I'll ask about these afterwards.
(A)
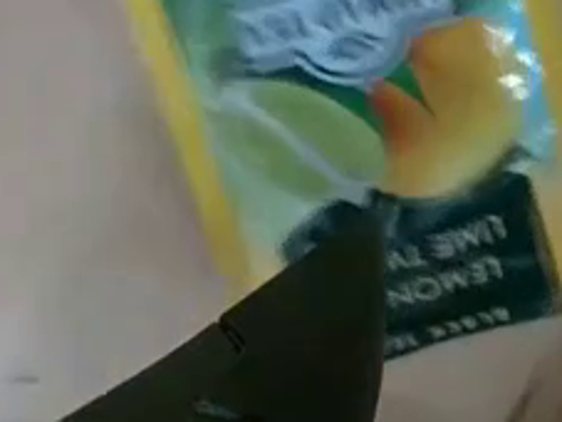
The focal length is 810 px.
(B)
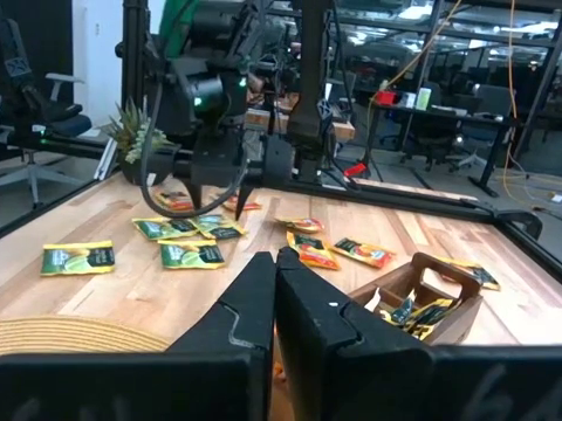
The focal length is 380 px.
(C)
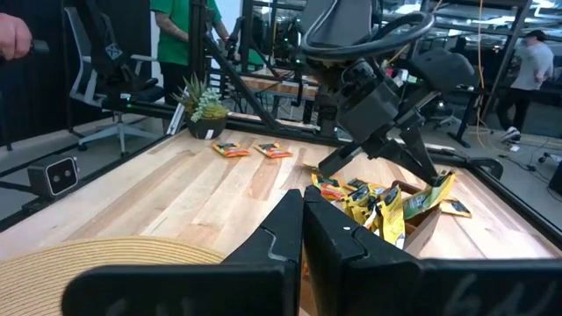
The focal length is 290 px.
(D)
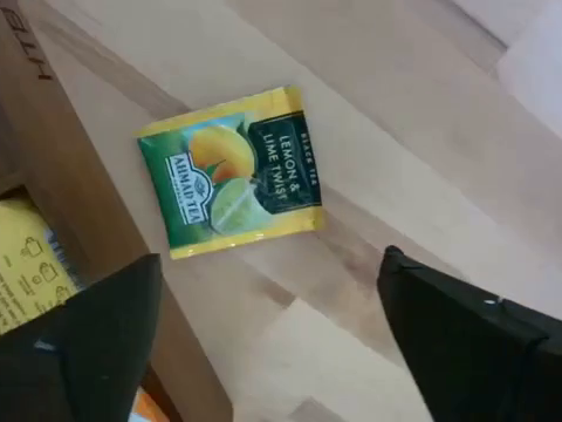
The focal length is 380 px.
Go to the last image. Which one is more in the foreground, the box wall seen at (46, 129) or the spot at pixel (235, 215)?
the box wall seen at (46, 129)
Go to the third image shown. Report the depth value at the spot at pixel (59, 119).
263.1 cm
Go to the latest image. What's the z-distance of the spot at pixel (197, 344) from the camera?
19.9 cm
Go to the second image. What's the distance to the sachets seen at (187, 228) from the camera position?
53.1 cm
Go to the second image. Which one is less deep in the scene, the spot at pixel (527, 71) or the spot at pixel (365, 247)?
the spot at pixel (365, 247)
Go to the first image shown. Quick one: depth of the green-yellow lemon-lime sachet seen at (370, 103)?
12.6 cm
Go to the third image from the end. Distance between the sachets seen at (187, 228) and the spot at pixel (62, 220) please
17.1 cm
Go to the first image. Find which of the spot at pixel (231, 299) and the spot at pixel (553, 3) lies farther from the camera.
the spot at pixel (231, 299)
